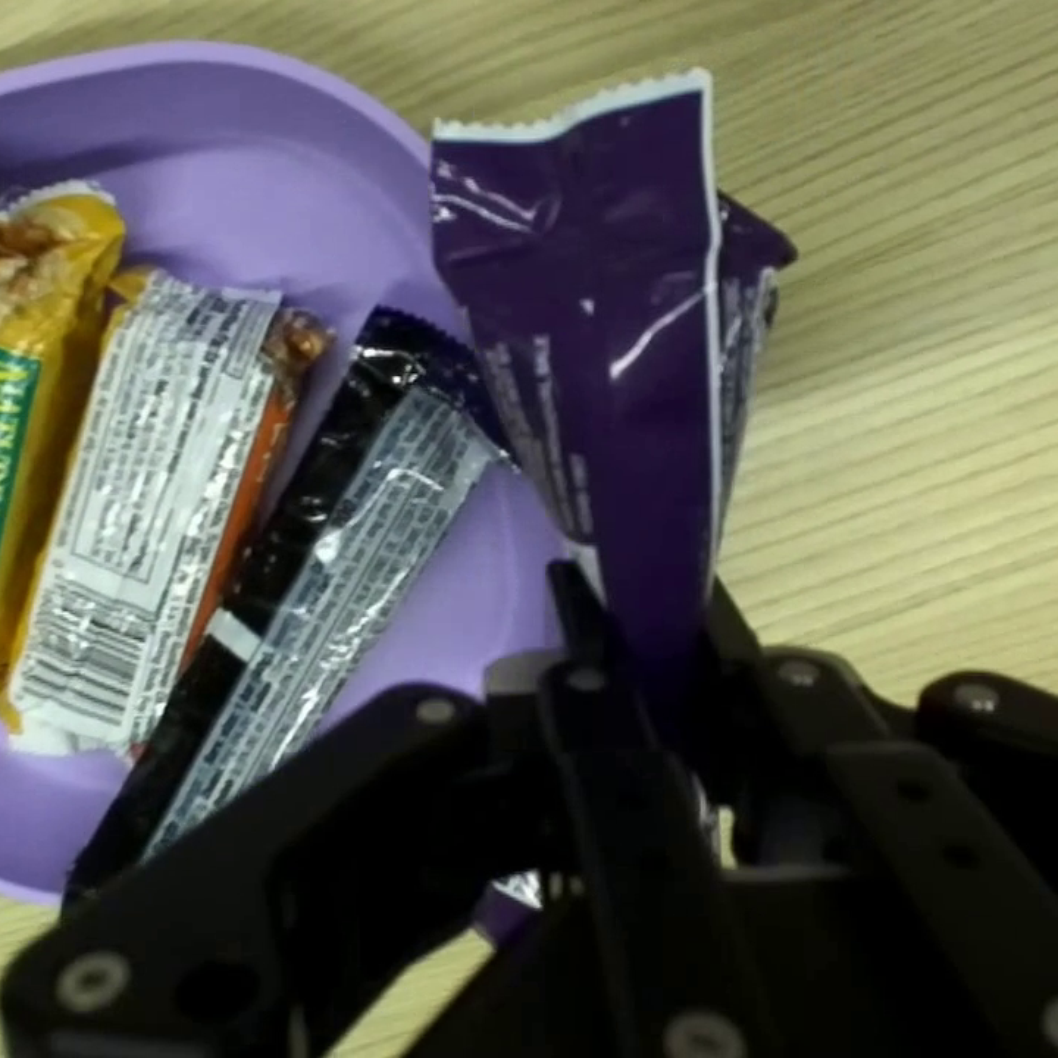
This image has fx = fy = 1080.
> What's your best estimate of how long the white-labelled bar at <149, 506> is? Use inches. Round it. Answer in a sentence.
A ruler laid along the white-labelled bar at <149, 506> would read about 4 inches.
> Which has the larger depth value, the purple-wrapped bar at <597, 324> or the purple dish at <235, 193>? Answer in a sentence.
Between the purple-wrapped bar at <597, 324> and the purple dish at <235, 193>, the more distant from the lens is the purple dish.
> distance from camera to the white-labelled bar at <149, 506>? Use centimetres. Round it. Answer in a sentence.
In this image, the depth of the white-labelled bar at <149, 506> is roughly 23 centimetres.
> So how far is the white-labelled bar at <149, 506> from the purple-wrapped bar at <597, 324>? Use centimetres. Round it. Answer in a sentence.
The vector from the white-labelled bar at <149, 506> to the purple-wrapped bar at <597, 324> has a length of 13 centimetres.
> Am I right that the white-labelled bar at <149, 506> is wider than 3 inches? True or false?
false
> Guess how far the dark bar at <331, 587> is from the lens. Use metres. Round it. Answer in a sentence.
The range from the camera to the dark bar at <331, 587> is 0.23 metres.
